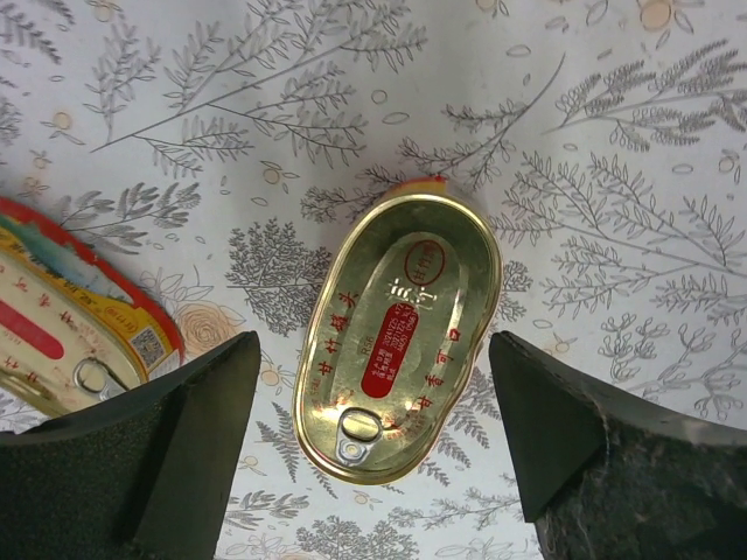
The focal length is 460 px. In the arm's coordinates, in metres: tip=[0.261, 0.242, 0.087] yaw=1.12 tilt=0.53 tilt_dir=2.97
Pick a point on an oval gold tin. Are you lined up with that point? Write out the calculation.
Oval gold tin: at (405, 308)
Where the gripper would land: (392, 296)
Error right in the image ≈ 0.005 m
Error up in the image ≈ -0.006 m
Image right, in the arm's axes = (cos(yaw), sin(yaw)) = (cos(1.12), sin(1.12)) = (0.436, 0.900)
Image up, in the arm's axes = (-sin(yaw), cos(yaw)) = (-0.900, 0.436)
Move = error right × image right + error up × image up = 0.005 × (0.436, 0.900) + (-0.006) × (-0.900, 0.436) = (0.008, 0.002) m
Target = tip + move = (0.261, 0.242) + (0.008, 0.002) = (0.269, 0.244) m
Length of the move = √(0.008² + 0.002²) = 0.008 m
Lined up (within 0.02 m)? 0.008 < 0.02, so yes
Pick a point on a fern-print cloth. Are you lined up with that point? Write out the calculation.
Fern-print cloth: at (211, 140)
Where the gripper would land: (392, 296)
Error right in the image ≈ -0.091 m
Error up in the image ≈ 0.057 m
Image right, in the arm's axes = (cos(yaw), sin(yaw)) = (cos(1.12), sin(1.12)) = (0.436, 0.900)
Image up, in the arm's axes = (-sin(yaw), cos(yaw)) = (-0.900, 0.436)
Move = error right × image right + error up × image up = -0.091 × (0.436, 0.900) + 0.057 × (-0.900, 0.436) = (-0.091, -0.057) m
Target = tip + move = (0.261, 0.242) + (-0.091, -0.057) = (0.170, 0.185) m
Length of the move = √((-0.091)² + (-0.057)²) = 0.107 m
Lined up (within 0.02 m)? 0.107 ≥ 0.02, so no
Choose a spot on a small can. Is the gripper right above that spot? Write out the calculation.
Small can: at (84, 337)
Where the gripper would land: (392, 296)
Error right in the image ≈ -0.148 m
Error up in the image ≈ -0.031 m
Image right, in the arm's axes = (cos(yaw), sin(yaw)) = (cos(1.12), sin(1.12)) = (0.436, 0.900)
Image up, in the arm's axes = (-sin(yaw), cos(yaw)) = (-0.900, 0.436)
Move = error right × image right + error up × image up = -0.148 × (0.436, 0.900) + (-0.031) × (-0.900, 0.436) = (-0.037, -0.147) m
Target = tip + move = (0.261, 0.242) + (-0.037, -0.147) = (0.224, 0.095) m
Length of the move = √((-0.037)² + (-0.147)²) = 0.152 m
Lined up (within 0.02 m)? 0.152 ≥ 0.02, so no
